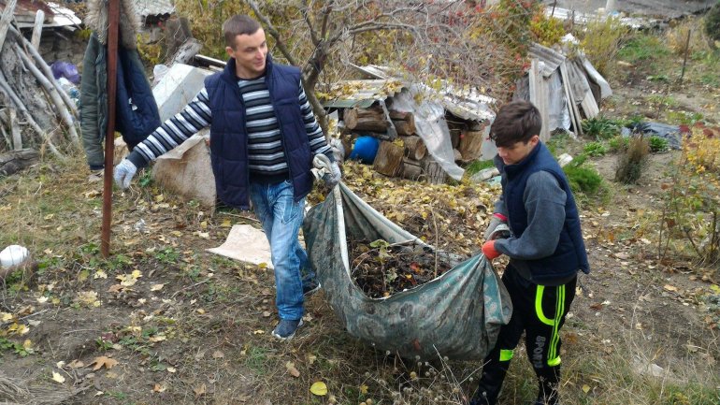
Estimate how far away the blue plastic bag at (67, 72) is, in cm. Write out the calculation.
Edges: (50, 67), (80, 75)
Actual size: about 39.2 cm
Size in the image = sqrt((80 - 50)^2 + (75 - 67)^2) = 31 px
Focal length: about 630 px
Depth = focal length * actual size / size in the image = 630 * 39.2 / 31 = 796.6 cm
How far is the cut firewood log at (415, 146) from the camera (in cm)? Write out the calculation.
Edges: (402, 137), (422, 159)
Actual size: about 31.0 cm
Size in the image = sqrt((422 - 402)^2 + (159 - 137)^2) = 30 px
Depth = focal length * actual size / size in the image = 630 * 31.0 / 30 = 651.0 cm
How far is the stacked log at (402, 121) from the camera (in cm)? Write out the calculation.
Edges: (390, 111), (415, 134)
Actual size: about 35.1 cm
Size in the image = sqrt((415 - 390)^2 + (134 - 111)^2) = 34 px
Depth = focal length * actual size / size in the image = 630 * 35.1 / 34 = 650.4 cm
